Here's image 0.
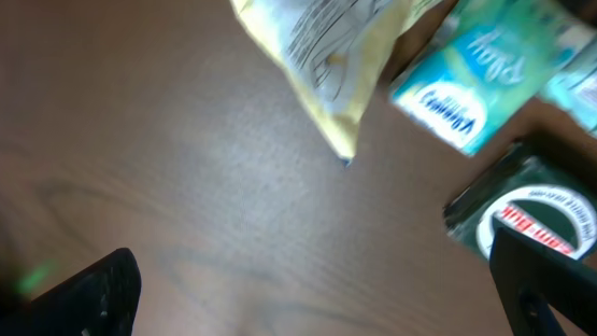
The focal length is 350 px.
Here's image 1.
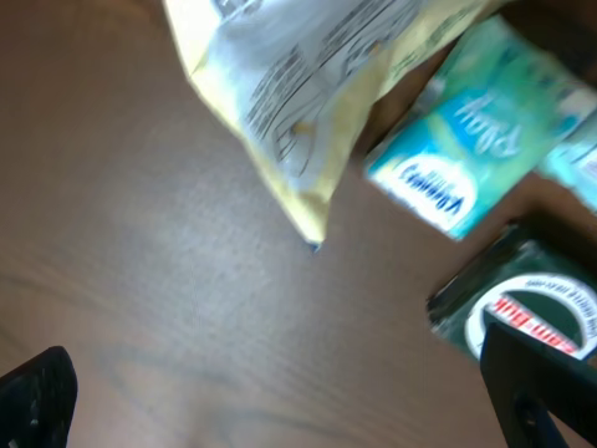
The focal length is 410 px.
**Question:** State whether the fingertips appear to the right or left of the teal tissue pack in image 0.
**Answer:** Left

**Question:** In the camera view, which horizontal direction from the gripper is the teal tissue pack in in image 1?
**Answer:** Right

